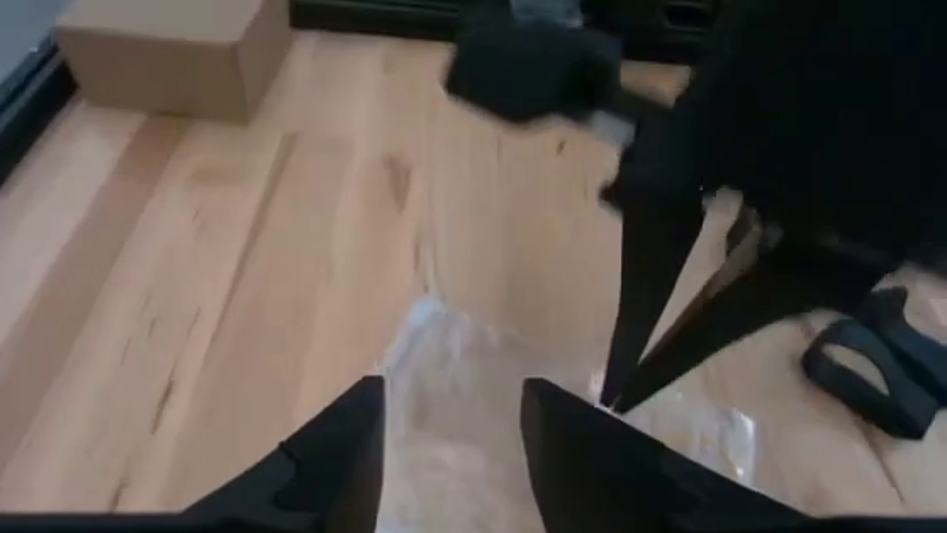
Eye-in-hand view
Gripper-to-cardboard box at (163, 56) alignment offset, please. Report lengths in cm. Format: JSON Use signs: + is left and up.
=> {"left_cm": 14.9, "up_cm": 8.5}
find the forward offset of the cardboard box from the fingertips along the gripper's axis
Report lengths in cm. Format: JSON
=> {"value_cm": 24.0}
